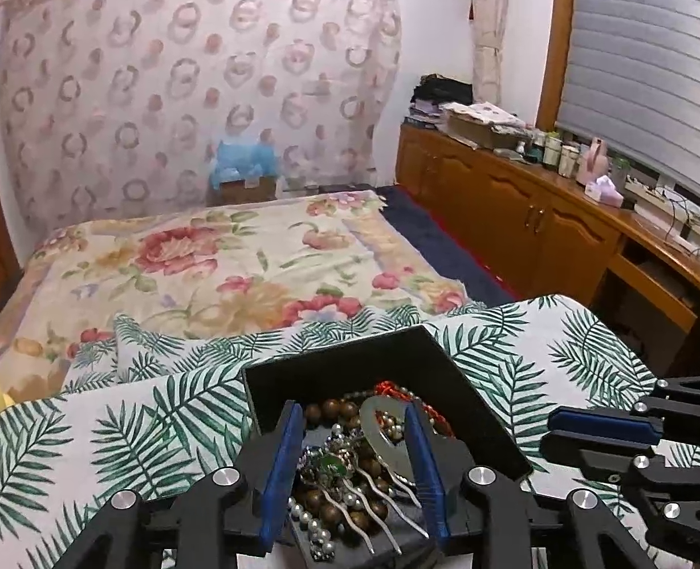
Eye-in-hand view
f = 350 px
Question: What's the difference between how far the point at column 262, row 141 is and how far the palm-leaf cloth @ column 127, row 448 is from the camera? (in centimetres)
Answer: Approx. 165.2 cm.

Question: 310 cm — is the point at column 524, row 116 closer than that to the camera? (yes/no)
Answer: Yes.

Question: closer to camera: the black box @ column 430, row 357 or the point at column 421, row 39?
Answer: The black box @ column 430, row 357.

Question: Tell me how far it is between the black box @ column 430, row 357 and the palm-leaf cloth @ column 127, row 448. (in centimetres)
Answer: Approx. 22.5 cm.

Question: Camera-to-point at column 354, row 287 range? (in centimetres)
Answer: Approx. 87.5 cm.

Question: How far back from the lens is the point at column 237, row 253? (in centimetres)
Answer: Approx. 99.2 cm.

